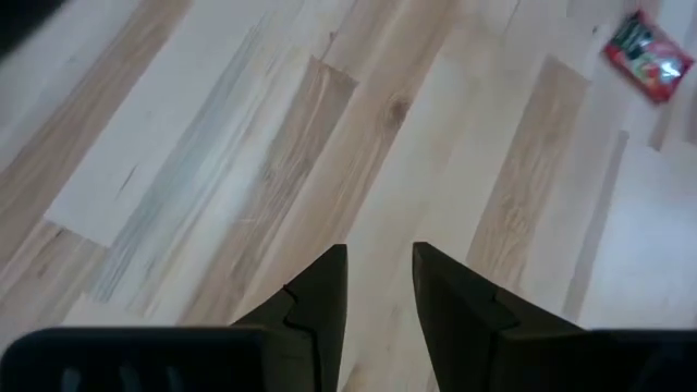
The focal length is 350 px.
How much farther forward along the gripper's axis is the red tea packet at (643, 52) than the fingertips? Use mm. Just the number.
Answer: 253
How big is the sideways gap from the hand to the red tea packet at (643, 52), and which way? Use mm. Just the number. Count left as positive.
Answer: -259
